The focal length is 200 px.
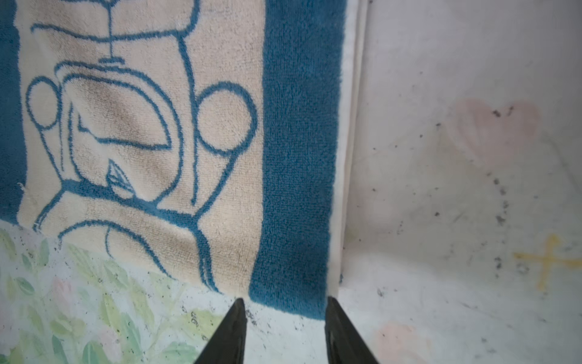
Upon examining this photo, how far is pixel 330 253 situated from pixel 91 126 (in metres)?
0.194

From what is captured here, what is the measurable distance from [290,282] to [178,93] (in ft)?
0.445

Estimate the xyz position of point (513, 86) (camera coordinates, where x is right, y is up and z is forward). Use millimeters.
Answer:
(108, 47, 97)

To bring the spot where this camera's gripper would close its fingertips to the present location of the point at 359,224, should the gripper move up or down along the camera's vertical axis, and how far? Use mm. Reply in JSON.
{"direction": "up", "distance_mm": 32}

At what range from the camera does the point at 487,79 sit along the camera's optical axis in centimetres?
9.9

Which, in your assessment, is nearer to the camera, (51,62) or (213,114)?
(213,114)

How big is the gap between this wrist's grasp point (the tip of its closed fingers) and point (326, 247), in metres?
0.046

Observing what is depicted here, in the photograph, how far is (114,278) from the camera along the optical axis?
0.646 ft

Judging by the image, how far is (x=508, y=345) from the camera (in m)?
0.109

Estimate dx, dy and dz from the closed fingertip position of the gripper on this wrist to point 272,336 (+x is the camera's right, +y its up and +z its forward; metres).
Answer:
(-0.009, -0.050, 0.058)

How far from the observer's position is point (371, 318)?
0.424 ft

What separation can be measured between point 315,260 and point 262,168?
6.3cm

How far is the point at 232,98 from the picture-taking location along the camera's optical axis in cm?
12.0

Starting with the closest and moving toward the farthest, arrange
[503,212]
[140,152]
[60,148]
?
[503,212] < [140,152] < [60,148]

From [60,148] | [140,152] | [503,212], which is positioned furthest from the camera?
[60,148]

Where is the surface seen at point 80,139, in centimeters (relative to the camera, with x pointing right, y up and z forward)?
(-16.5, 4.0, 16.4)

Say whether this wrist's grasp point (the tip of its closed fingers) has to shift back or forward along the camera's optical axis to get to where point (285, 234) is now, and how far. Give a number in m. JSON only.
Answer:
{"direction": "forward", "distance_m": 0.035}

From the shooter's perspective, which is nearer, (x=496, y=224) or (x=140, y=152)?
(x=496, y=224)

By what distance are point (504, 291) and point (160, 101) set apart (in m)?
0.227

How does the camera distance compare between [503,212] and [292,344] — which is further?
[292,344]

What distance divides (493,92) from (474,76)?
0.037 feet

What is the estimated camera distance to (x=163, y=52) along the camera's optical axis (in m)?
0.130

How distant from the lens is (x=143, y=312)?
0.191m

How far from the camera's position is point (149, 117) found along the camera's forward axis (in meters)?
0.140

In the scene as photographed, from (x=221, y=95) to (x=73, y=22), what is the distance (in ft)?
0.439

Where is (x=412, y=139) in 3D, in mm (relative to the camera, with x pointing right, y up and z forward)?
(70, 27, 111)

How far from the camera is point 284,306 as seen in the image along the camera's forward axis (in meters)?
0.136
